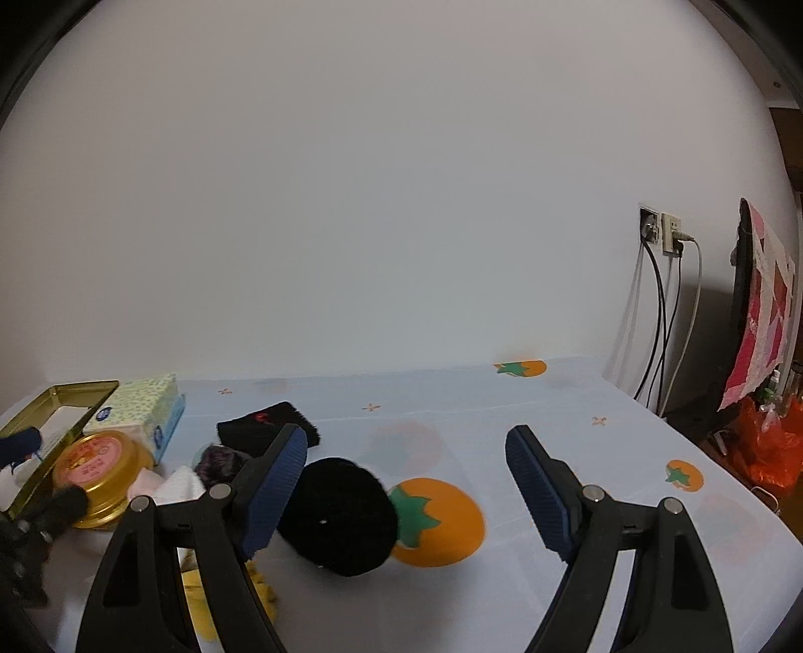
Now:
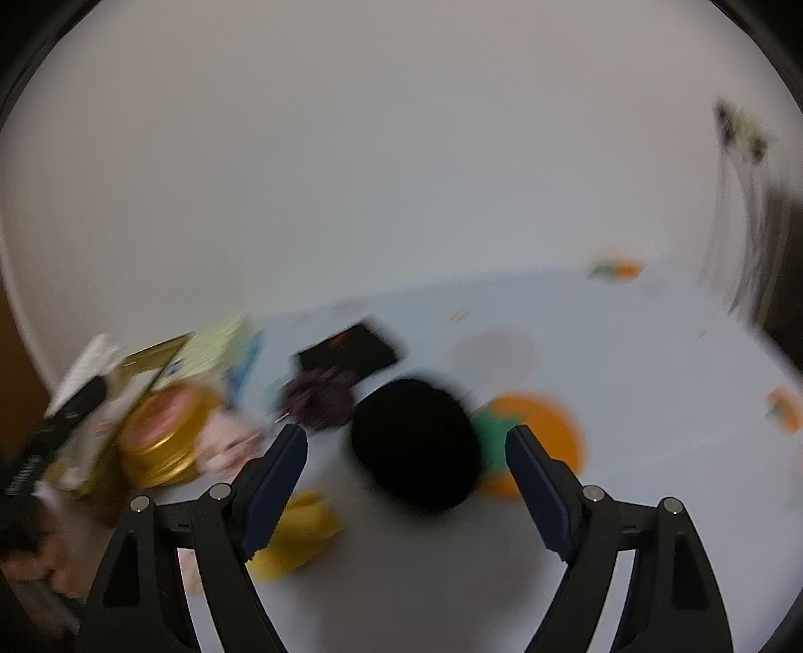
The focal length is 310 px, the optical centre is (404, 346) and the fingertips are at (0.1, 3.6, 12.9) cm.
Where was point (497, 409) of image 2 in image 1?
[407, 491]
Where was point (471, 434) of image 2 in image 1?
[391, 506]
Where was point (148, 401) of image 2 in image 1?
[78, 441]
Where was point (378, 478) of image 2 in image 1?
[298, 548]
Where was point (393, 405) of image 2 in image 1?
[319, 480]
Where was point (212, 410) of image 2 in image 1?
[141, 466]
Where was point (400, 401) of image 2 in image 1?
[325, 477]
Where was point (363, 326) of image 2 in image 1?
[288, 403]
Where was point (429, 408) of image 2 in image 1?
[354, 482]
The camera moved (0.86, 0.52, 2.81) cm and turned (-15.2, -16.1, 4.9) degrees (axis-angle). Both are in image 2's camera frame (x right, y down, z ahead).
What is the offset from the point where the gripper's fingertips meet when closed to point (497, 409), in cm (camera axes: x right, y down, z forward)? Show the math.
Same point in image 1: (407, 491)
Lens distortion: too large to triangulate
Depth by eye ~ 20.4 cm
Right of the camera ~ 6.5 cm
Down from the camera ~ 4.3 cm
Offset = (right, down, depth) - fingertips = (6.5, 4.3, 20.4) - (0.1, 3.6, 12.9) = (6.4, 0.7, 7.5) cm
Between the fingers? no
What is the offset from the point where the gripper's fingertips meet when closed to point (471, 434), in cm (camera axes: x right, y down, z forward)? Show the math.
Same point in image 1: (391, 506)
Lens distortion: too large to triangulate
Depth by eye ~ 14.6 cm
Right of the camera ~ 3.3 cm
Down from the camera ~ 4.3 cm
Offset = (right, down, depth) - fingertips = (3.3, 4.3, 14.6) - (0.1, 3.6, 12.9) = (3.2, 0.7, 1.7) cm
Between the fingers? maybe
